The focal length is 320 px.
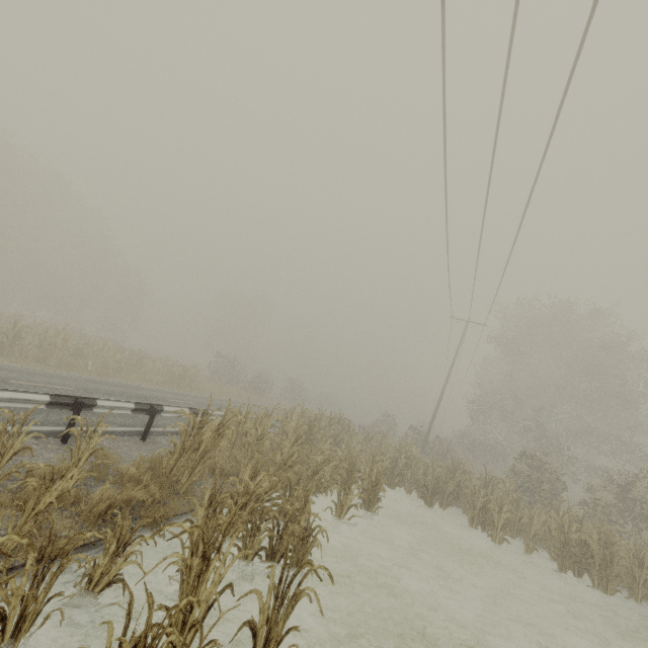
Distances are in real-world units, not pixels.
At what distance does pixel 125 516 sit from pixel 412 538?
846 cm

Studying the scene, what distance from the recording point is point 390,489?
13.5 metres

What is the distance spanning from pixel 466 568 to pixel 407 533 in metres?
1.84

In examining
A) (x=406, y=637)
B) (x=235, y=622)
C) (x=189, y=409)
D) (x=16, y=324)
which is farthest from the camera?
(x=16, y=324)

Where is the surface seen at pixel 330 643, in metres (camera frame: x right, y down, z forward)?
(0.10, 4.69, 4.76)

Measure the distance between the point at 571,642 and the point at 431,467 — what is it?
600 centimetres

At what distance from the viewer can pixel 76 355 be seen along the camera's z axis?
1819 centimetres

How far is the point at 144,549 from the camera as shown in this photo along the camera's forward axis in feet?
16.1

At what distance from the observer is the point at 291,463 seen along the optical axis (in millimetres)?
7785

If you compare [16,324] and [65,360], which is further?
[65,360]

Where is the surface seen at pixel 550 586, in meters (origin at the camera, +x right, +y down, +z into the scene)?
(6.29, 7.30, 9.00)

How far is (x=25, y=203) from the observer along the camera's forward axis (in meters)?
34.5

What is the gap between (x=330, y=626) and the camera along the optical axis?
5.12 metres

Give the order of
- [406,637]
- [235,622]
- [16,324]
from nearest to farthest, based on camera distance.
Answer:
[235,622], [406,637], [16,324]

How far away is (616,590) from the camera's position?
8805mm

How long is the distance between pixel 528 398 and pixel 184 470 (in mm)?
33512

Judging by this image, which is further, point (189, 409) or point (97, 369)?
point (97, 369)

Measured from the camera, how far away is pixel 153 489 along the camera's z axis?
5.62 m

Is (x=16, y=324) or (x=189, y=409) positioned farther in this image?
(x=16, y=324)

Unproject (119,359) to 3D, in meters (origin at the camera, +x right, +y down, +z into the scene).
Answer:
(-12.69, 2.24, 20.16)
